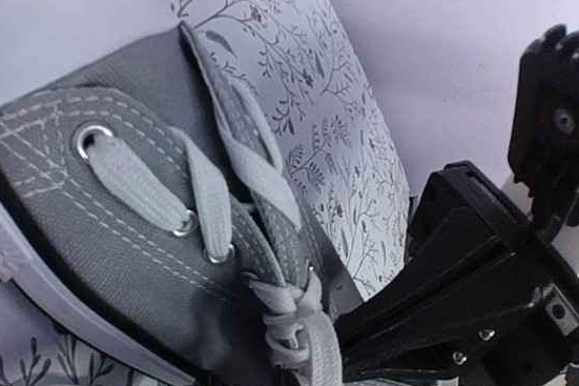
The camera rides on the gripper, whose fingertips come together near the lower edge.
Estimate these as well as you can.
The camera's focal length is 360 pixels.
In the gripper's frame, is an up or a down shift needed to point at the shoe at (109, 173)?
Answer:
Up
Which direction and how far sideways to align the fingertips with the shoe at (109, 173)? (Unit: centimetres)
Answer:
3.0 centimetres to the left
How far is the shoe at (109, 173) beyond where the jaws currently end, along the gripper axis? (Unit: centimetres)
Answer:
Approx. 0.7 centimetres
